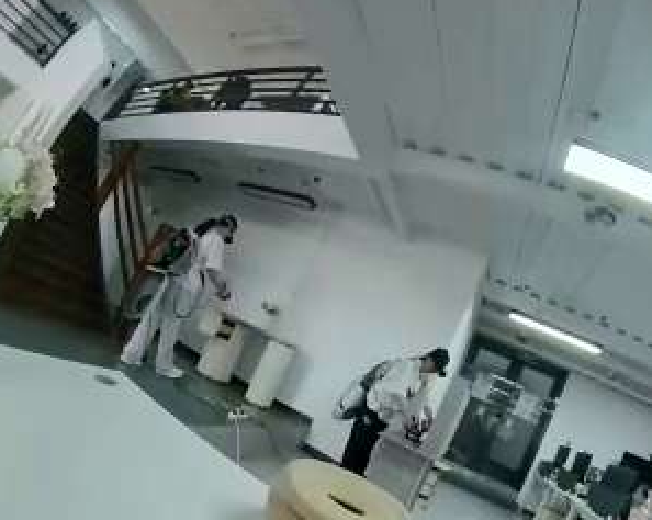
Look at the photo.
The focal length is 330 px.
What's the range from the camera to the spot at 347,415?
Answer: ~281 centimetres
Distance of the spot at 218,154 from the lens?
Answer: ~477 centimetres
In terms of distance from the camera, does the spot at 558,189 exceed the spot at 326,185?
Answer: No
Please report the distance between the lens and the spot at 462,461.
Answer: ~378 centimetres
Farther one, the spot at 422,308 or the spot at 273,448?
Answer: The spot at 422,308
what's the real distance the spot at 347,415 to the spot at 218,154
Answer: ~387 centimetres
